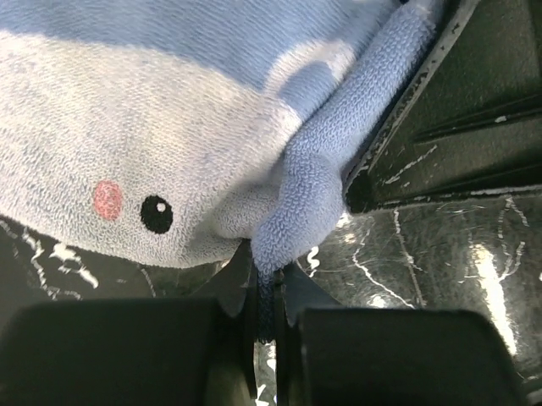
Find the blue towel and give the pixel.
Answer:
(170, 127)

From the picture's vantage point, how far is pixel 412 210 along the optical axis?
0.156 m

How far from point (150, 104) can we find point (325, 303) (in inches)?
3.62

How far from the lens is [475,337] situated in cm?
3.1

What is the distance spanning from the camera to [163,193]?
0.128 m

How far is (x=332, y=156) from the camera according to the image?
0.373ft

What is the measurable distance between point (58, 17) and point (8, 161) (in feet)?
0.181

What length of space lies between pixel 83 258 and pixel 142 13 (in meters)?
0.106

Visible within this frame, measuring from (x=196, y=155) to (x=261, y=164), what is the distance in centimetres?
2.5

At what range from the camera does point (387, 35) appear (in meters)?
0.108

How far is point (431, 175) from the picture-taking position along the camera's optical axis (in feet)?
0.357

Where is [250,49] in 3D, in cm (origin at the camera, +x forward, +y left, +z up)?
(11.1, 0.7, 5.3)

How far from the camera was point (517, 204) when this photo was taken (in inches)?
6.27

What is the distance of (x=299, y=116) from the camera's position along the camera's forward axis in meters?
0.114

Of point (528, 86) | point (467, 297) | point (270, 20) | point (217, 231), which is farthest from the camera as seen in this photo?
point (467, 297)

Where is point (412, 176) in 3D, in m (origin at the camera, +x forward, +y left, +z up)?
(0.112, -0.047, 0.010)

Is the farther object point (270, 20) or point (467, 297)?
point (467, 297)

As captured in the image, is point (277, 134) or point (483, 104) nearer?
point (483, 104)
